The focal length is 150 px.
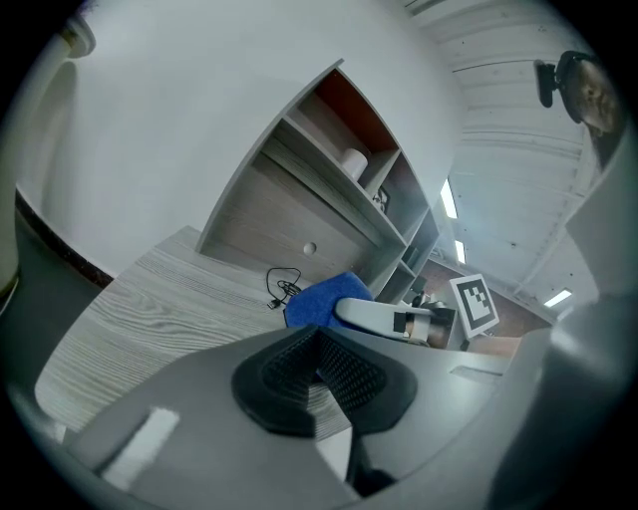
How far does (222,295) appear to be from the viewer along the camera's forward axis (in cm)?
21.6

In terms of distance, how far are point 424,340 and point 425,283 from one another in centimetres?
285.6

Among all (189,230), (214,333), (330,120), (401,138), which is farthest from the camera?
(401,138)

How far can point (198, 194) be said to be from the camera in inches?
13.15

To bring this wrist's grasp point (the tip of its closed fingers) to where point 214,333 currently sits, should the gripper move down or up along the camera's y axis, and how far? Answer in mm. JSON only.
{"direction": "down", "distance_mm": 41}

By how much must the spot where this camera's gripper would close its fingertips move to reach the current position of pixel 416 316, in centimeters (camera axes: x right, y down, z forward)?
(9.4, 0.9, 2.0)

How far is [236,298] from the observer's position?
0.765 ft

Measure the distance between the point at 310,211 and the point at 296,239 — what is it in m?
0.104

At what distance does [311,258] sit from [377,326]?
430 mm

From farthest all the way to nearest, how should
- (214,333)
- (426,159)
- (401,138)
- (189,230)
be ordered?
(426,159)
(401,138)
(189,230)
(214,333)

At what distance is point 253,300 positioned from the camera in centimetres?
25.8

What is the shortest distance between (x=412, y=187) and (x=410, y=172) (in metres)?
0.085

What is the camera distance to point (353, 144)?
43.8 cm

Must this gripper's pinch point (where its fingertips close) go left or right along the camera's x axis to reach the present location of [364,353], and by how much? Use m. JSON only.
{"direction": "right", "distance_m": 0.018}

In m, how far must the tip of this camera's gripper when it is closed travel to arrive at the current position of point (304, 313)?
0.052

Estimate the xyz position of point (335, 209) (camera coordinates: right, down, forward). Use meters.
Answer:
(0.067, -0.159, 0.514)

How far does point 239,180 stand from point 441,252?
508.5 cm

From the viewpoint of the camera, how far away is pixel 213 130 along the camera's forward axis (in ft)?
0.944

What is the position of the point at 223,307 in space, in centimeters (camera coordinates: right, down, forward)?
(-13.7, 7.8, 19.5)

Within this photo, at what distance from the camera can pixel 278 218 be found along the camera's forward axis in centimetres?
44.6

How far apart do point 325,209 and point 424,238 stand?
626 mm

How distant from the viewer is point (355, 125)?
38.2 cm

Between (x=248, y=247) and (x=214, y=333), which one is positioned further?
(x=248, y=247)

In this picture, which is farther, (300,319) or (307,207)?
(307,207)

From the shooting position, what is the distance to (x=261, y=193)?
1.296ft

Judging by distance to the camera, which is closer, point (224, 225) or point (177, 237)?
point (177, 237)

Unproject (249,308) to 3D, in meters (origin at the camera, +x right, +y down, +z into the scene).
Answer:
(-0.111, 0.090, 0.231)
